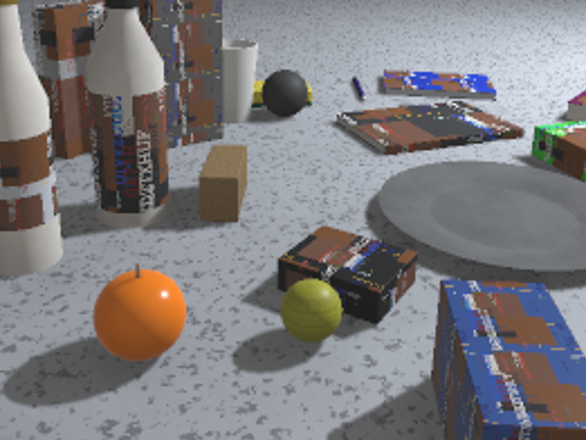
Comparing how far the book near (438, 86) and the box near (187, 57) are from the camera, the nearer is the box.
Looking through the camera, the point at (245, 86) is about 90.9 cm away.
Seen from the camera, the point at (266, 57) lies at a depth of 131.5 cm.
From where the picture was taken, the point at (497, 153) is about 84.2 cm away.
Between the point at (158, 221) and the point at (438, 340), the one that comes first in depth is the point at (438, 340).
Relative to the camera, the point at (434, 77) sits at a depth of 114.1 cm.
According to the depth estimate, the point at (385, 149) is 83.0 cm from the camera.
